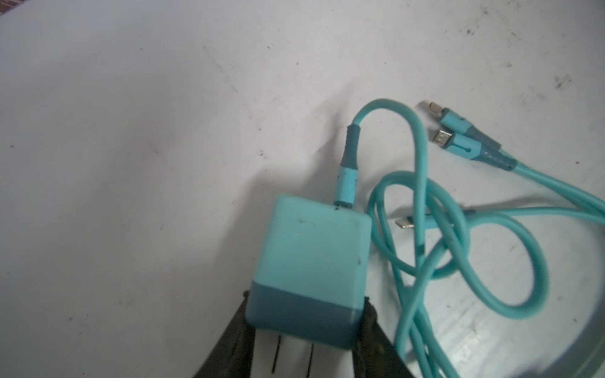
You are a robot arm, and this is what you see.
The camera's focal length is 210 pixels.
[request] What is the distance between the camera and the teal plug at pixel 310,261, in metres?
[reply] The depth is 0.076 metres.
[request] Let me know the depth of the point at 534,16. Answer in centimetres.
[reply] The point at 534,16 sits about 12.8 centimetres away.
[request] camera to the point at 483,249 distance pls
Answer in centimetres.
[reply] Maybe 10.2 centimetres.
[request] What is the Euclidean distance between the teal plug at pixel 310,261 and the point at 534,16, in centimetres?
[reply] Roughly 19.1 centimetres in a straight line.
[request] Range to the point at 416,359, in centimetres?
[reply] It's about 9.2 centimetres away.
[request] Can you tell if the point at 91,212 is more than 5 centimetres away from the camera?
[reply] Yes.
